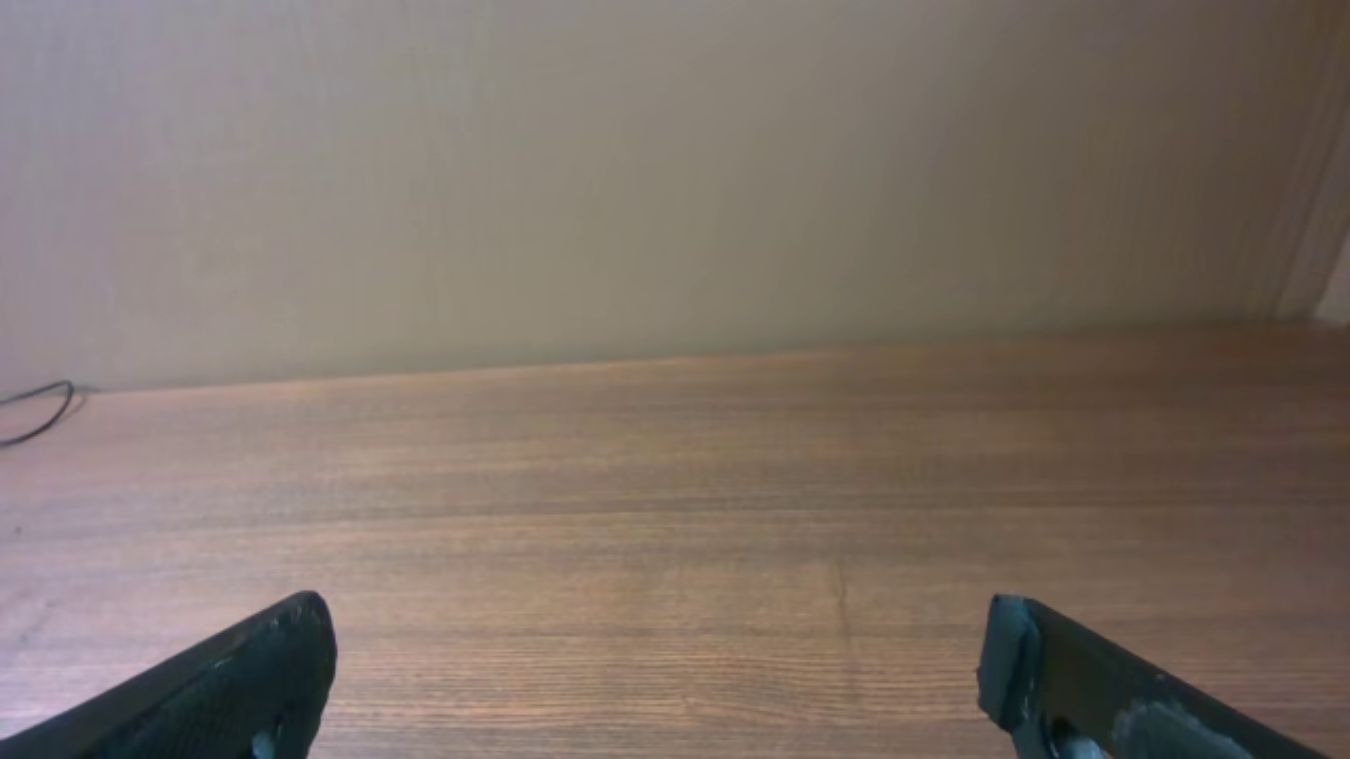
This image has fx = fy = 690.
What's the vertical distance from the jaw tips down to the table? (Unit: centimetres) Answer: 18.8 cm
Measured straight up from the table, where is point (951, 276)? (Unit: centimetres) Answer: 5.6 cm
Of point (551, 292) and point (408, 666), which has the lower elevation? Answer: Point (408, 666)
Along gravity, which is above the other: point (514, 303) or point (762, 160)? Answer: Point (762, 160)
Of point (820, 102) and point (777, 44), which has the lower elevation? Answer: Point (820, 102)
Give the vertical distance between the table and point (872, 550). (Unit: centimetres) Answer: 0.0 cm
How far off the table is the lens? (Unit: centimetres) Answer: 26.0 cm
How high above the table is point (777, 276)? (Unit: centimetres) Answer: 6.6 cm
